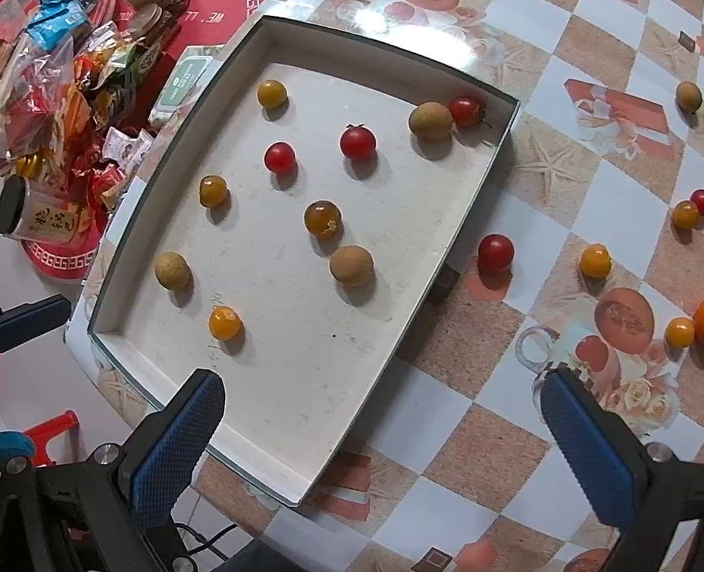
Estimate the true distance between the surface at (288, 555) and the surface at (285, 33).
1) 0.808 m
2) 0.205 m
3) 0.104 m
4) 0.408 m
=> 4
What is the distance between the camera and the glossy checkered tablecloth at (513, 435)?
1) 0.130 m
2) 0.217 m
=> 2
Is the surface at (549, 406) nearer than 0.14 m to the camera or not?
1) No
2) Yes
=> 2
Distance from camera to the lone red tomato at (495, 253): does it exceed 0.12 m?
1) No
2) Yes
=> 2
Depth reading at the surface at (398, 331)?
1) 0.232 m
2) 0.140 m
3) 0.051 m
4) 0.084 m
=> 1
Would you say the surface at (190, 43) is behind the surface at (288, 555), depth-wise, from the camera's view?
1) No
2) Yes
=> 2
